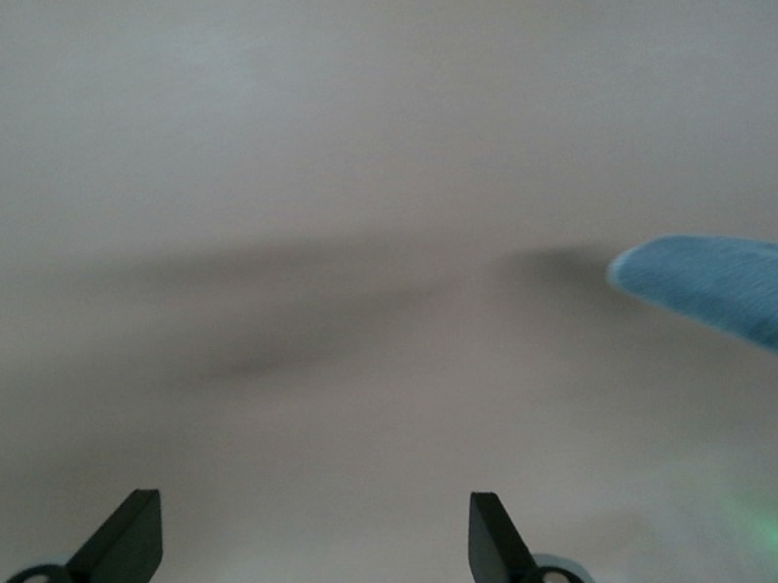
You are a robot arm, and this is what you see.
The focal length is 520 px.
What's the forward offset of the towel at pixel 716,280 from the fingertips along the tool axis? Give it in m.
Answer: About 0.169 meters along the axis.
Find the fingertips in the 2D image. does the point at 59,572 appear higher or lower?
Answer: The point at 59,572 is lower in the 2D image.
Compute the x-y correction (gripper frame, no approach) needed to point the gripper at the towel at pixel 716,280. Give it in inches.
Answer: It's 9.5 inches to the right and 2.5 inches up in the gripper's frame.
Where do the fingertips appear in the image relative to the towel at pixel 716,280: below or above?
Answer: The fingertips appear below the towel at pixel 716,280 in the image.
